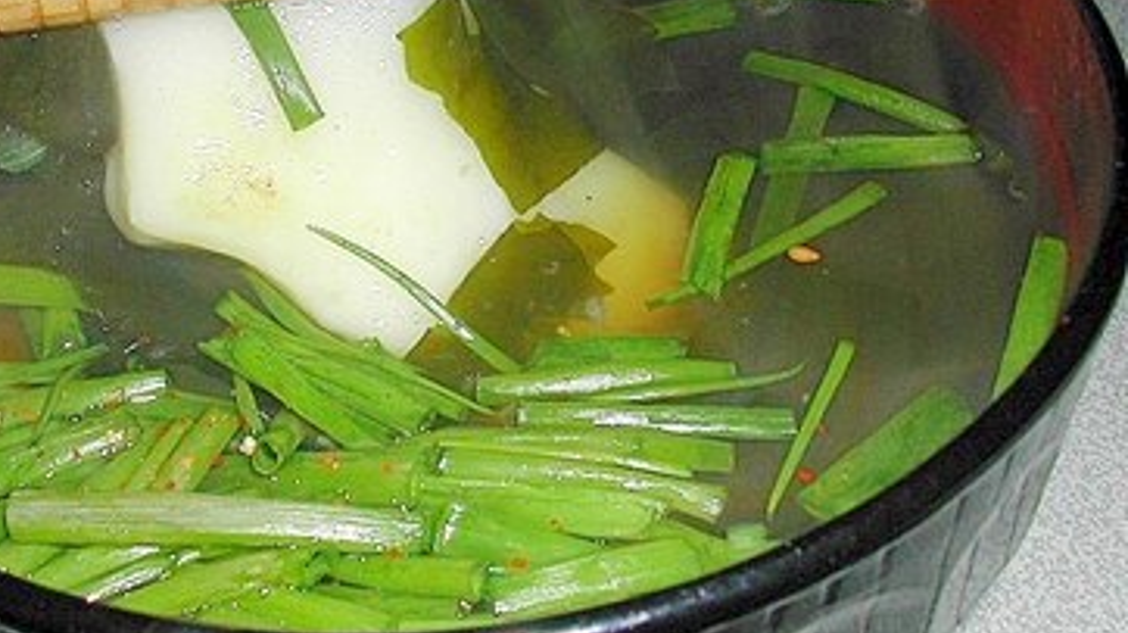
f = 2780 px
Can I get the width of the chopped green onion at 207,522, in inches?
0.2 in
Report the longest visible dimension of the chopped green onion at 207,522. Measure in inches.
1.6 in
